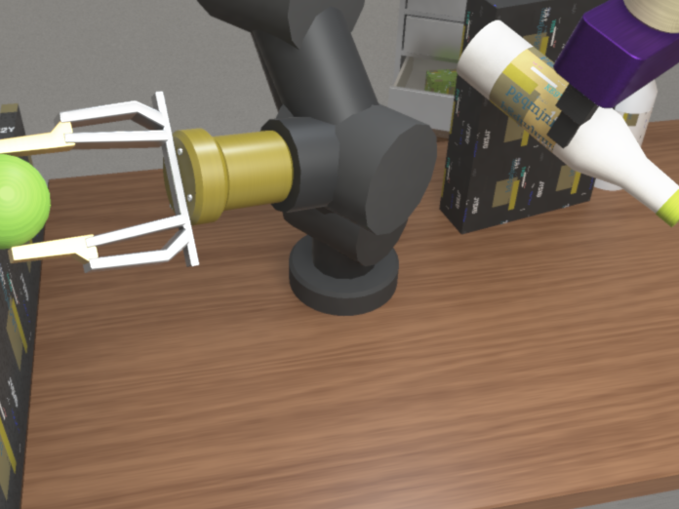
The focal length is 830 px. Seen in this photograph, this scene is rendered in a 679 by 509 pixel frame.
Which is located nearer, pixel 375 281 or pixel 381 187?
pixel 381 187

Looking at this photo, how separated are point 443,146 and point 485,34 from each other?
477 millimetres

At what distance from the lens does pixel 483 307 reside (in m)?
0.946

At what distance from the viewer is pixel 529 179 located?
3.392 feet

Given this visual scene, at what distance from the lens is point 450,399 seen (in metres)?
0.842

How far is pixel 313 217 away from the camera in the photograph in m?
0.874

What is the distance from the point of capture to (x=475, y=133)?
3.125 feet

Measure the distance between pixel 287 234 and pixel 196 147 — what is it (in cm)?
45.5

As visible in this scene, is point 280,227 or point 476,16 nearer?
point 476,16

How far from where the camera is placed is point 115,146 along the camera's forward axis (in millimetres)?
593

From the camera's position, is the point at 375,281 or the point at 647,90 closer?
the point at 375,281

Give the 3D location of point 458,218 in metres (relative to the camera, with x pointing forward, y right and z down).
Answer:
(1.043, 0.149, -0.045)

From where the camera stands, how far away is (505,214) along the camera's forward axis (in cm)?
105.5

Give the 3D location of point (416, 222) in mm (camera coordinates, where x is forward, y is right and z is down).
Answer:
(1062, 98, -41)

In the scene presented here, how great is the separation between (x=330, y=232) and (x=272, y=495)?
10.65 inches

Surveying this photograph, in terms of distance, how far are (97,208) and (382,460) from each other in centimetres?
51.7

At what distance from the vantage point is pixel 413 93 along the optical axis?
2.141 meters
